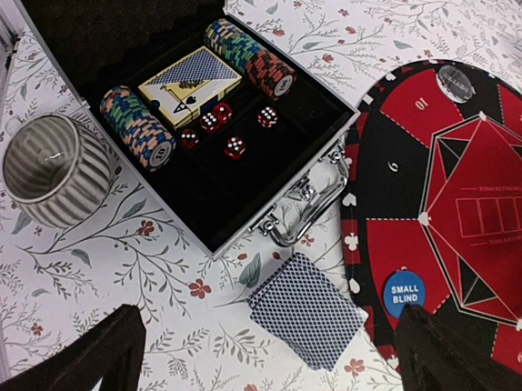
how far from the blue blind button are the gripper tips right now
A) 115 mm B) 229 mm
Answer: B) 229 mm
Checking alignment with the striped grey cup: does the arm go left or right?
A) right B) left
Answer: B) left
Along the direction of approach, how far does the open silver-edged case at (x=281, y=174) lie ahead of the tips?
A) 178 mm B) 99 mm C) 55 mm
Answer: A) 178 mm
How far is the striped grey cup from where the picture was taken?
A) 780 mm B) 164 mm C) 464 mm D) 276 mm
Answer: D) 276 mm
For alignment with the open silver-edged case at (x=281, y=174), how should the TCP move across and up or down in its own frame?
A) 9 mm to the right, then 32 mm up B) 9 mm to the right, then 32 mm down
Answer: B) 9 mm to the right, then 32 mm down
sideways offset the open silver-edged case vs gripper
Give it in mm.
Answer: 9 mm to the right
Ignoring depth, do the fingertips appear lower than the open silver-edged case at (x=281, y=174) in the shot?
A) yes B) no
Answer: A) yes
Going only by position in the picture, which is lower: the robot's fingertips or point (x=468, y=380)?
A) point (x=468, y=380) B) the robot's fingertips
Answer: A) point (x=468, y=380)
